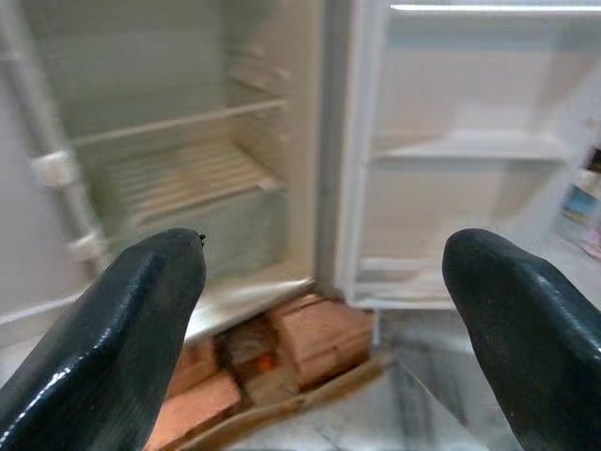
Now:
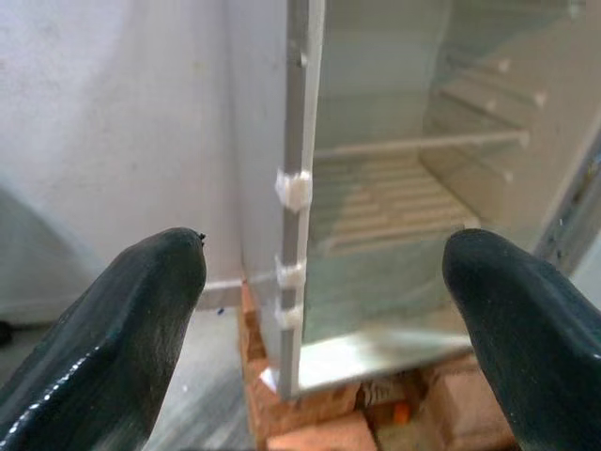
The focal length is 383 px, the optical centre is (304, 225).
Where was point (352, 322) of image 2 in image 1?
hidden
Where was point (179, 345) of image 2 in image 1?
on the gripper
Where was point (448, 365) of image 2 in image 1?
[286, 308]
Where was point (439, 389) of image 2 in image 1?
[282, 330]
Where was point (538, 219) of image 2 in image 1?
[307, 167]
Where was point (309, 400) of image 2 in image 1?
hidden
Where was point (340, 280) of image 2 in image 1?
hidden
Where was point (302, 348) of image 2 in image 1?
hidden
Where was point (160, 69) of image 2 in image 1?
out of view
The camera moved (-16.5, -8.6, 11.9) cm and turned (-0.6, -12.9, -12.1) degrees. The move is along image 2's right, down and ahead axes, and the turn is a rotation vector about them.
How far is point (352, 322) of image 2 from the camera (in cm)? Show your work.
Same point in image 1: hidden, so can't triangulate
Estimated depth ≈ 71.4 cm
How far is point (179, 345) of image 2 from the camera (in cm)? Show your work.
Same point in image 1: it moves with the camera, so can't triangulate
Estimated depth ≈ 8.8 cm
